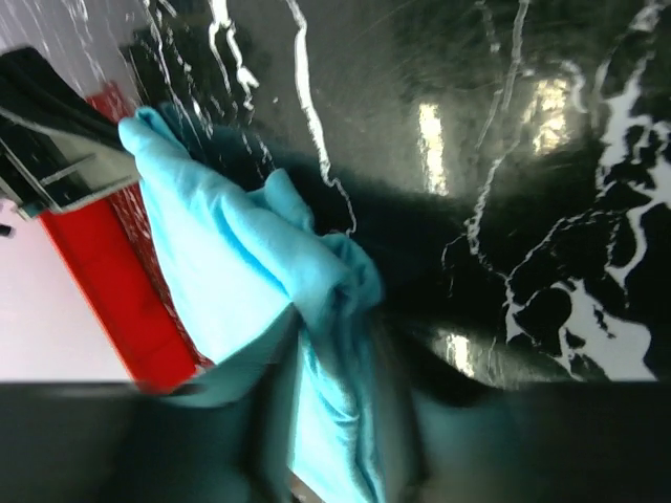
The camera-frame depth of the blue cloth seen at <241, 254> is 162 millimeters.
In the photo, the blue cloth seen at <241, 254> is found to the left of the gripper.
